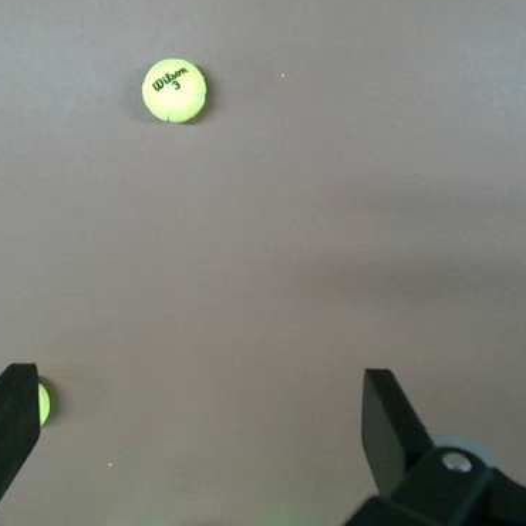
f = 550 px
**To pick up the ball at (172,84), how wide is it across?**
I'd put it at 67 millimetres.

